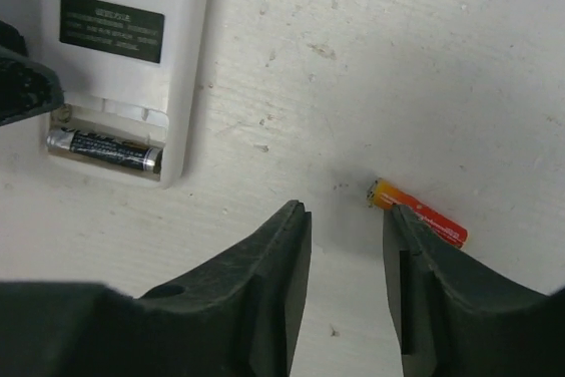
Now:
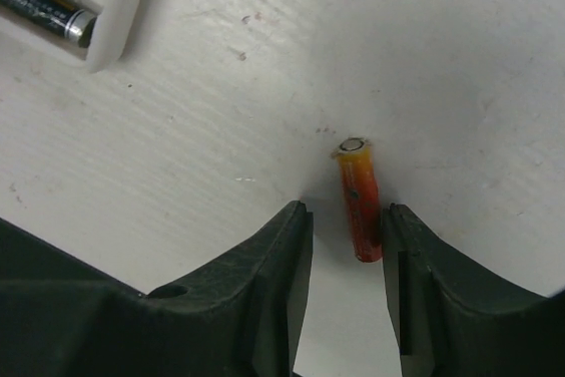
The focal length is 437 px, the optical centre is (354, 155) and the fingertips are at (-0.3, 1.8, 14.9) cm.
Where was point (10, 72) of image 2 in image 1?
[106, 209]
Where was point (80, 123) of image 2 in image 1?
[160, 234]
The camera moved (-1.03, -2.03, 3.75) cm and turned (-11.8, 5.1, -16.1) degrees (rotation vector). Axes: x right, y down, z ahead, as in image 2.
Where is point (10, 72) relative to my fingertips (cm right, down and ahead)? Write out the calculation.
Match in image 1: (106, 209)
Lens distortion: small
Without the rotation = (106, 209) rotated by (11.8, -5.1, 16.1) degrees = (56, 39)
Shift in x = 56 - 10 = 46 px
Pixels from centre = 56 - 354 = -298 px
Depth = (focal length * move right - pixels from centre * move ahead) / shift = (437 * (-1.03) - (-298) * 3.75) / 46 = (-450.11 - (-1117.5)) / 46 = 667.39 / 46 = 14.5 cm
Right of the camera ~ -11.6 cm
Down from the camera ~ -2.8 cm
Offset = (right, down, depth) - fingertips = (-11.6, -2.8, 14.5) - (-0.3, 1.8, 14.9) = (-11.3, -4.6, -0.4) cm
Is that point where the fingertips would close? no
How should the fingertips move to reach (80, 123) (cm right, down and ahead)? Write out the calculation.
Match in image 1: (160, 234)
Lens distortion: small
Without the rotation = (160, 234) rotated by (11.8, -5.1, 16.1) degrees = (110, 81)
Shift in y = 81 - 123 = -42 px
Pixels from centre = 81 - 155 = -74 px
Depth = (focal length * move down - pixels from centre * move ahead) / shift = (437 * (-2.03) - (-74) * 3.75) / (-42) = (-887.11 - (-277.5)) / (-42) = -609.61 / (-42) = 14.5 cm
Right of the camera = (x - centre x) * depth / focal length = (80 - 354) * 14.5 / 437 = -9.1 cm
Down from the camera = (y - centre y) * depth / focal length = (123 - 155) * 14.5 / 437 = -1.1 cm
Offset = (right, down, depth) - fingertips = (-9.1, -1.1, 14.5) - (-0.3, 1.8, 14.9) = (-8.8, -2.9, -0.4) cm
Is that point where the fingertips would close? no
